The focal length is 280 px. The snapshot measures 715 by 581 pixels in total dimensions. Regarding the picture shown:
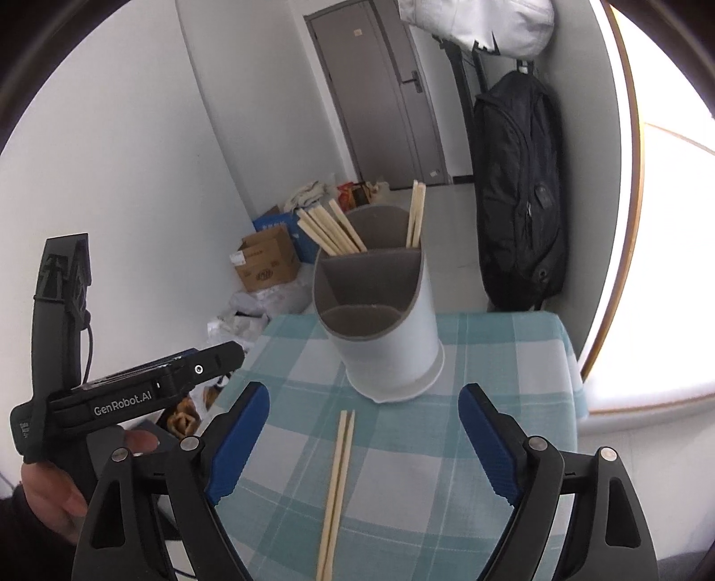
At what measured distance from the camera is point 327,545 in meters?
0.171

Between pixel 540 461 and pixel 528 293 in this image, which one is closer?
pixel 540 461

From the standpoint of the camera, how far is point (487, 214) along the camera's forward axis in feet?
1.333

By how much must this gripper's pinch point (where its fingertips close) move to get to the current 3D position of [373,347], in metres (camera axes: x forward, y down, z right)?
(0.097, -0.007, 0.005)

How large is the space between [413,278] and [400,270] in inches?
0.54

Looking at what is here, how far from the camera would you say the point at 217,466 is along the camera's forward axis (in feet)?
0.204

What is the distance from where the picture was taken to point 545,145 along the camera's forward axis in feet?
0.941

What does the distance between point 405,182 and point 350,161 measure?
0.542 meters

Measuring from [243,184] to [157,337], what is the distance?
2.941 feet

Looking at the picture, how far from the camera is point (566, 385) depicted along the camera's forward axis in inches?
8.85

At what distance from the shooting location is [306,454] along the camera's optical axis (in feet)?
0.837

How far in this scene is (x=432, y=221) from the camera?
161.6 centimetres

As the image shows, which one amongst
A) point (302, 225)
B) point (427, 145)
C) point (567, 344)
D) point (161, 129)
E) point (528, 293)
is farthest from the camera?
point (427, 145)

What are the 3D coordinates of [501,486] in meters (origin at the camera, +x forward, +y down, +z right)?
(0.065, 0.054, 0.042)

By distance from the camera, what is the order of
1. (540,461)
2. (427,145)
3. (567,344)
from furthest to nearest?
(427,145) → (567,344) → (540,461)

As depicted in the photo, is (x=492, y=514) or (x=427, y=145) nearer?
(x=492, y=514)

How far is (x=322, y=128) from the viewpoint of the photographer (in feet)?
6.370

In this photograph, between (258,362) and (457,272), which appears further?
(457,272)

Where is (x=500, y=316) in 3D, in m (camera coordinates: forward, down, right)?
(0.329, 0.007, 0.175)

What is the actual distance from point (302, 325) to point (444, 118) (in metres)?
2.238

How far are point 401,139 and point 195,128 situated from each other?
172.9 cm

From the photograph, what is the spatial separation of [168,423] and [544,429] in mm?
1085

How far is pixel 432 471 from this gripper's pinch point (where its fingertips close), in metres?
0.144

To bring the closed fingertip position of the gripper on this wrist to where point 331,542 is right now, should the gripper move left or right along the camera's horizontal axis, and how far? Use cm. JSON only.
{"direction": "left", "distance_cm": 3.0}

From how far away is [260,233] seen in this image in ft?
4.013

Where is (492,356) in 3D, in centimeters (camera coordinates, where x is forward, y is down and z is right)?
(28.8, 5.2, 14.4)

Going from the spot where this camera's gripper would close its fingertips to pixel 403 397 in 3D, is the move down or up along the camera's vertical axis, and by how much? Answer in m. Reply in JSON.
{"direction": "down", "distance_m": 0.050}
